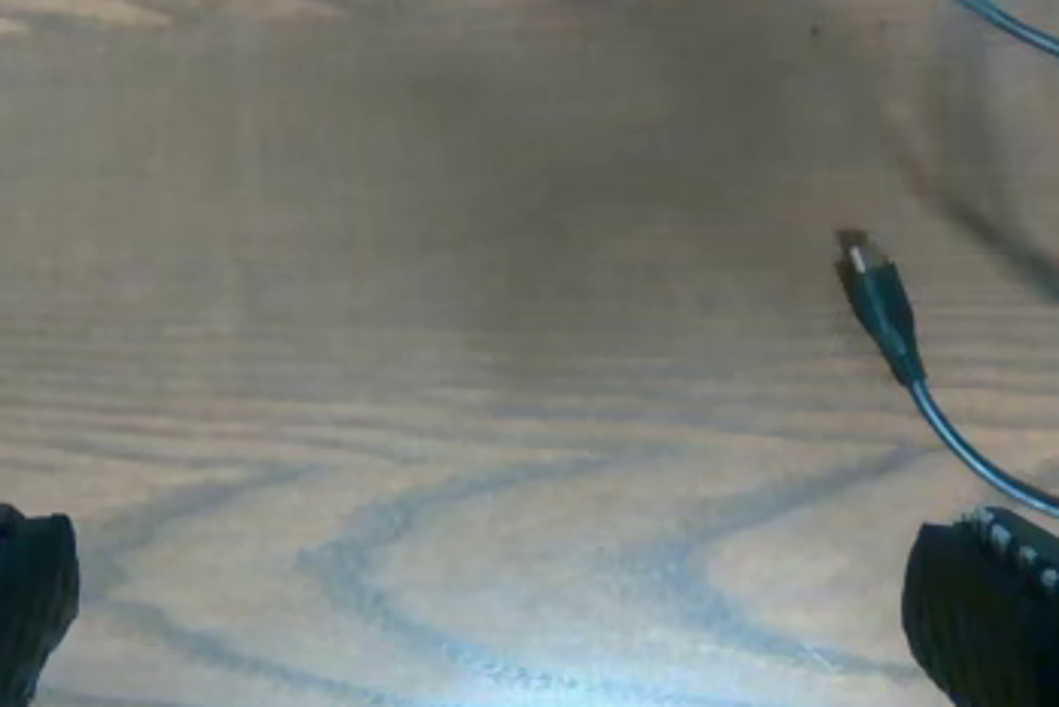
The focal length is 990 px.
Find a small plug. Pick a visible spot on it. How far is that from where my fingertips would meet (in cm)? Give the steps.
Where the fingertips would meet: at (489, 568), depth ≈ 9.5 cm
Small plug: at (866, 268), depth ≈ 35.7 cm
Forward = object depth - fingertip depth = 35.7 - 9.5 = 26.2 cm
Right of the fingertips ≈ 13.4 cm
Down from the fingertips ≈ -1.6 cm
Distance = √(forward² + right² + down²) = √(26.2² + 13.4² + (-1.6)²) = 29.5 cm
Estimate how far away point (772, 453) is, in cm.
34.3
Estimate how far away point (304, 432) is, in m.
0.35
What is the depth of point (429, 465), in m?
0.35
